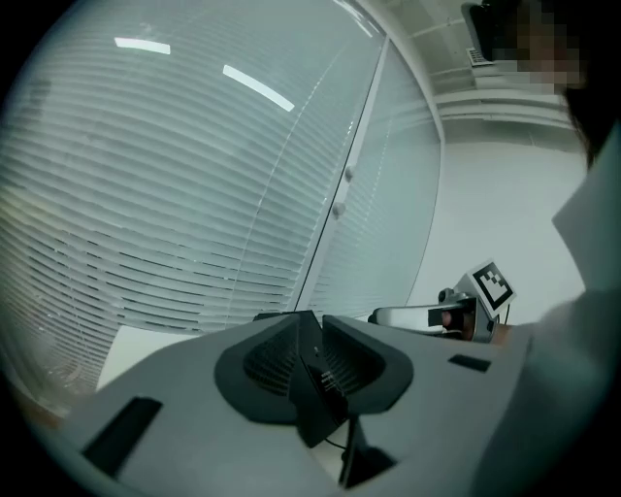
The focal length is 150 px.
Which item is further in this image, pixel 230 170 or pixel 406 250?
pixel 406 250

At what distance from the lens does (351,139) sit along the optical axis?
0.346 m

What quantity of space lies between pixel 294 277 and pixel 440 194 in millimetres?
1423

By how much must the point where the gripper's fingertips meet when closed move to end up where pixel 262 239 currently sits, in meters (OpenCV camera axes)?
(-0.109, -0.070, 0.187)

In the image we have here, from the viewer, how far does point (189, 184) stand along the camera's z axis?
195mm

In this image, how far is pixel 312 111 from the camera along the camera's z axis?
0.907 feet

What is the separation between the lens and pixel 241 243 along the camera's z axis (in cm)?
27.4

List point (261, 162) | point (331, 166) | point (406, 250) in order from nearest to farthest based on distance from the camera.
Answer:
point (261, 162) < point (331, 166) < point (406, 250)

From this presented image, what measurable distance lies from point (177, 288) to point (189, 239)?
0.101 meters

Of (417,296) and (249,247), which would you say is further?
(417,296)

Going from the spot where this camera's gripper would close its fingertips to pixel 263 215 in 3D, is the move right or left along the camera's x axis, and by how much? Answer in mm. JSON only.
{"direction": "left", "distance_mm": 104}

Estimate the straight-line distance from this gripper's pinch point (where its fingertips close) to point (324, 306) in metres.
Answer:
0.361

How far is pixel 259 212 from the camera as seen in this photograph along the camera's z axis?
280 millimetres

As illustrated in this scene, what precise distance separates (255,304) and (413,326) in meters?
0.314

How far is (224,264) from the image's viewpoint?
0.868ft

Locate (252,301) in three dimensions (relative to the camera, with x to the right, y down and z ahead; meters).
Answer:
(-0.135, 0.126, 0.316)

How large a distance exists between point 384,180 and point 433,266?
3.120 feet

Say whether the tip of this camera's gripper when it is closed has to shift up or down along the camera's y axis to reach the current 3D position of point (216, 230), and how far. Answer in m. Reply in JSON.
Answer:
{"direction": "up", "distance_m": 0.084}

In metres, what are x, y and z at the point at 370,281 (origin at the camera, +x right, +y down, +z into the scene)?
(0.248, 0.145, 0.579)

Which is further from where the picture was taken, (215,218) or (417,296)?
(417,296)

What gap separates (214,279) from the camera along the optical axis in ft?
0.846

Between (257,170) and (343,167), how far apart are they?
21.7 cm

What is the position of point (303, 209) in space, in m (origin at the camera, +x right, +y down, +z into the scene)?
(-0.018, -0.089, 0.334)

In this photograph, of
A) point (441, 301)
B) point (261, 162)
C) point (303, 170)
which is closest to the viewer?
point (441, 301)

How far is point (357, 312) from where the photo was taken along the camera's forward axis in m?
0.577

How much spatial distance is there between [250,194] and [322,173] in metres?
0.183

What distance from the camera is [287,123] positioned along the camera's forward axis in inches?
10.10
